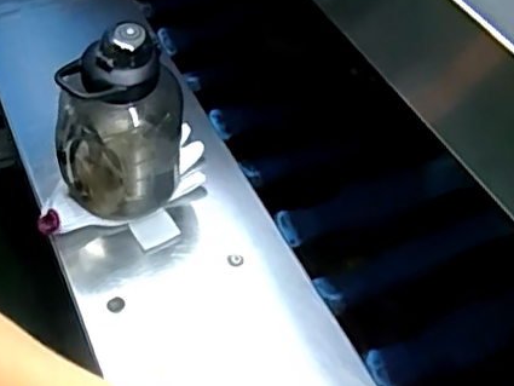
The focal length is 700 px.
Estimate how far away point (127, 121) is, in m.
0.677
